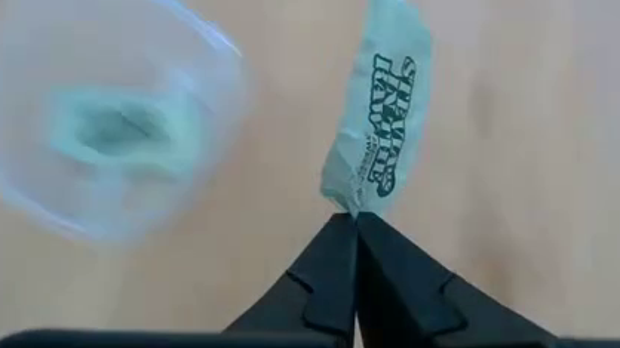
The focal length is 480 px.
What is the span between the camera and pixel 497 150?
220 millimetres

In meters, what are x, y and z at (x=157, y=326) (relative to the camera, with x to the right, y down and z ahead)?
(-0.061, 0.061, 0.193)

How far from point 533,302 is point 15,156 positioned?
23.0 cm

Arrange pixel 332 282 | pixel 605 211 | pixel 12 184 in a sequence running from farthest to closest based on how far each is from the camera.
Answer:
pixel 605 211, pixel 12 184, pixel 332 282

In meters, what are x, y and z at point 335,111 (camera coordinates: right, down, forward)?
(0.011, -0.028, 0.217)

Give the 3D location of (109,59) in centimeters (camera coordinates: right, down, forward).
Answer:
(-9.2, -5.2, 21.2)

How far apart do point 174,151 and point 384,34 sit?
125 millimetres

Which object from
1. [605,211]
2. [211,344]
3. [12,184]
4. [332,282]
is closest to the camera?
[211,344]

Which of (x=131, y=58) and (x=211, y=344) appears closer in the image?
(x=211, y=344)

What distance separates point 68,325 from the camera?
191mm

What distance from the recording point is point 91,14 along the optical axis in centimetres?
21.6

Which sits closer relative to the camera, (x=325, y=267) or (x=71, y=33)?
(x=325, y=267)

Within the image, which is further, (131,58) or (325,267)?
(131,58)

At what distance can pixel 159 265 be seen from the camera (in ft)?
0.65

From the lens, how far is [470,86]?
22.5 cm

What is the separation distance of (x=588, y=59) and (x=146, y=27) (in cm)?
21.2

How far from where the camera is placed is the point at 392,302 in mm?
70

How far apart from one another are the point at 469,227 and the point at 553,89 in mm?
80

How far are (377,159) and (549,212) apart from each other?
0.461ft

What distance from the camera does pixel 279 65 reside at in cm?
21.9

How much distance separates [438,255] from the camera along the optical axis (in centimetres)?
20.9

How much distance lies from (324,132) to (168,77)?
7.5 cm

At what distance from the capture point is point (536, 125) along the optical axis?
0.22m
